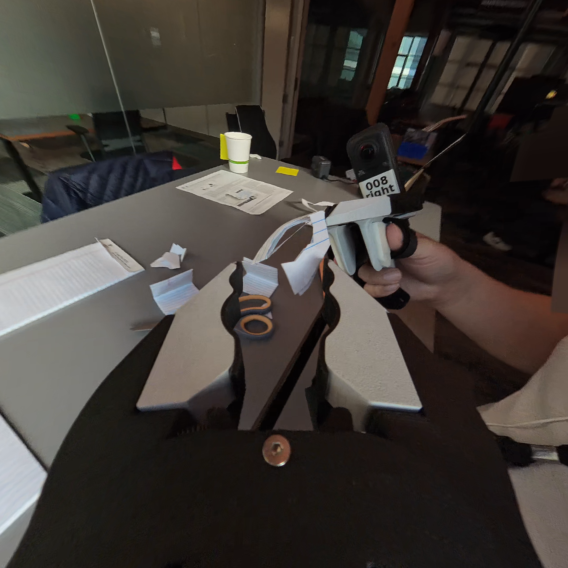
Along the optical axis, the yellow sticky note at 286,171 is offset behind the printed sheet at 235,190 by 19.9cm.
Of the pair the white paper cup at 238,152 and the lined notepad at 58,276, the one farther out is the white paper cup.
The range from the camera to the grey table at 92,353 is 30.1cm.
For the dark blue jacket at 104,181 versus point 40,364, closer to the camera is point 40,364.
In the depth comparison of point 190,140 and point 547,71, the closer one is point 190,140.
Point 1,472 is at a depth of 21.0cm.
